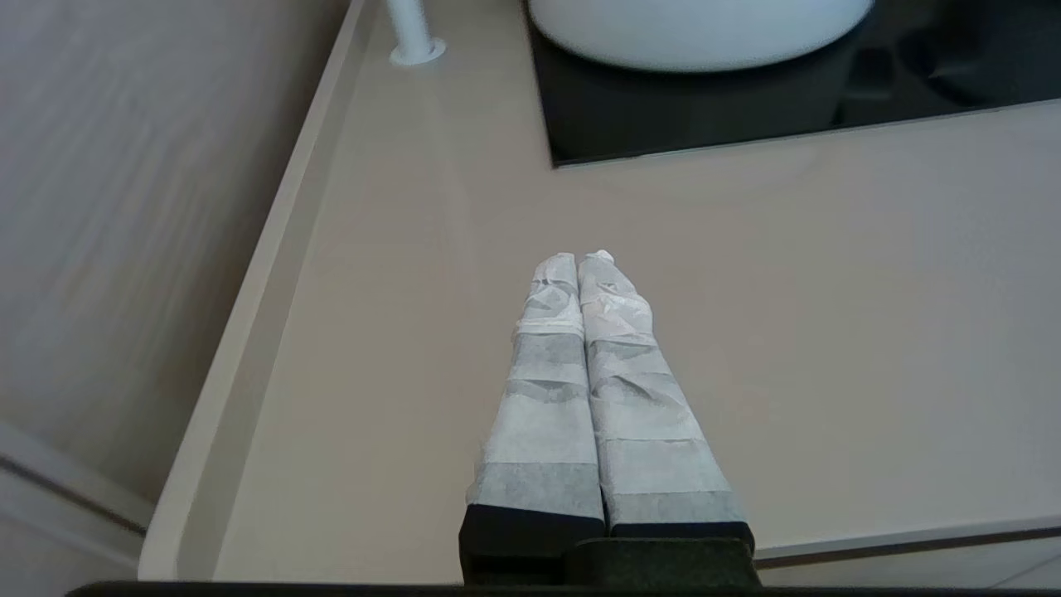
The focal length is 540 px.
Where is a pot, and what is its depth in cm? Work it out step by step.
Position in the image: (696, 34)
Edges: (545, 36), (841, 36)
Size in the image = 841 − 545 = 296 px
Physical size ≈ 25.2 cm
Distance = focal length × physical size ÷ size in the image = 540 × 25.2 ÷ 296 = 46.0 cm
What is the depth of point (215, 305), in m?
0.358
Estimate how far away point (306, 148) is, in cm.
39.8
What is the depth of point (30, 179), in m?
0.246
